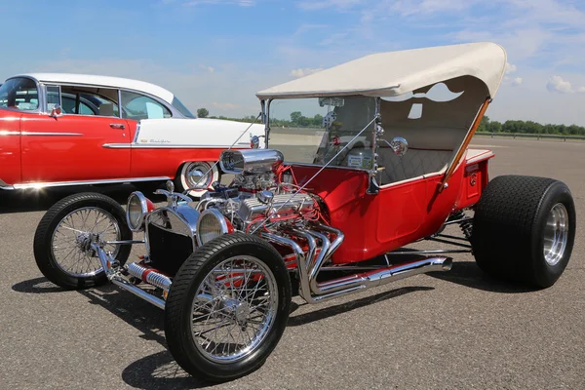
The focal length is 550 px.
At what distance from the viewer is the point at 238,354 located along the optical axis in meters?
3.19

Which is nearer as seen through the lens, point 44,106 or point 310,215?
point 310,215

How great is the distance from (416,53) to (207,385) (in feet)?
12.2

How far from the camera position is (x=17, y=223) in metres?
7.12

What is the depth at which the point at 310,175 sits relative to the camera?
4.61m

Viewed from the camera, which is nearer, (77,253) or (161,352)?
(161,352)

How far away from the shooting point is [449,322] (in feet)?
13.3

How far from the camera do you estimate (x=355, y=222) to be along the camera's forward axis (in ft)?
13.9

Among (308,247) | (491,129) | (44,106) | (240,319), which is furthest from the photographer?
(491,129)

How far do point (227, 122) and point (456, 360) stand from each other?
7.33 metres

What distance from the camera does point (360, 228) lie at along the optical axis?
425 cm

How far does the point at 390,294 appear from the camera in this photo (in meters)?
4.64

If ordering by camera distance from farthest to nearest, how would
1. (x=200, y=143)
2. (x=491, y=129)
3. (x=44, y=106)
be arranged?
(x=491, y=129)
(x=200, y=143)
(x=44, y=106)

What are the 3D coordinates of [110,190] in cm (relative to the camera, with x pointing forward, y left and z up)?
(1005, 332, 8)

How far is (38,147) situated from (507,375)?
22.3 feet

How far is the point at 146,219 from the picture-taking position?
13.8 feet

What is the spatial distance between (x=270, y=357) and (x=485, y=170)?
10.8ft

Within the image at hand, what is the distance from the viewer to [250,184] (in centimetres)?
433

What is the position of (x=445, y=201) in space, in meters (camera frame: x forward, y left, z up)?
(4.91, -1.36, -0.06)

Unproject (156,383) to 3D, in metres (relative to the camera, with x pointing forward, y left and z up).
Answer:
(3.08, 0.76, -1.05)

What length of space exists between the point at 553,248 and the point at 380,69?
2372mm

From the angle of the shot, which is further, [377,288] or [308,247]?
[377,288]

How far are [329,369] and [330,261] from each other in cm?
115
